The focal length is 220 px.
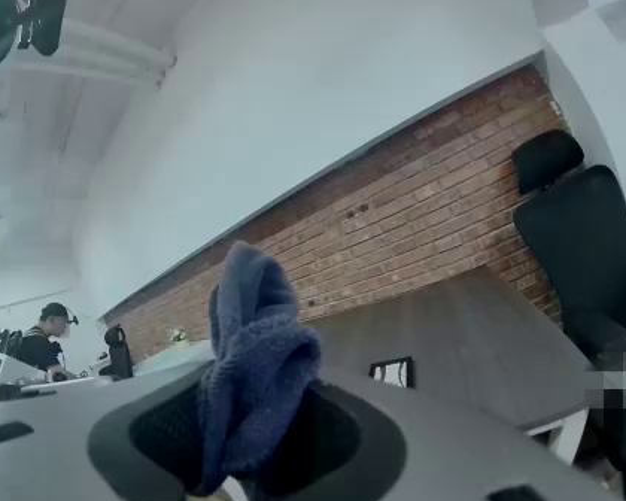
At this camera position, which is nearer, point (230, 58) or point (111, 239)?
point (230, 58)

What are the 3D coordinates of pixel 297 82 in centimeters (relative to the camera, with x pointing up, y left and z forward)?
(79.4, 3.2, 94.0)

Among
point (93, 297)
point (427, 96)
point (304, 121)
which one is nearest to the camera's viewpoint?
point (427, 96)

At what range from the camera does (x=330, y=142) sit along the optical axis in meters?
0.948

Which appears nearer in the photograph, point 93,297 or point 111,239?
point 111,239

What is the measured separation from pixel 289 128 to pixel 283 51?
0.434 metres

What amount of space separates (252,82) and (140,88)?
1.316m

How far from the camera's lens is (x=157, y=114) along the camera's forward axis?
130.1 centimetres

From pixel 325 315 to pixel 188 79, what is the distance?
175.9cm

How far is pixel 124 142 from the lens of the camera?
1511 millimetres

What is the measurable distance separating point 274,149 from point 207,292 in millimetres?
1155

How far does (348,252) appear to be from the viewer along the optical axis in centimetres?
114.6

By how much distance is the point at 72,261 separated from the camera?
2604 mm

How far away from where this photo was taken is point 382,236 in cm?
107.8

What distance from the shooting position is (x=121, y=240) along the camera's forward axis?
175.4 cm

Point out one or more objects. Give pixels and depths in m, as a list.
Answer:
- cloth (249, 451): 0.067 m

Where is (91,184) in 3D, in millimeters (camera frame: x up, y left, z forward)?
(908, 2771, 1926)

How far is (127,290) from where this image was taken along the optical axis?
1865 mm
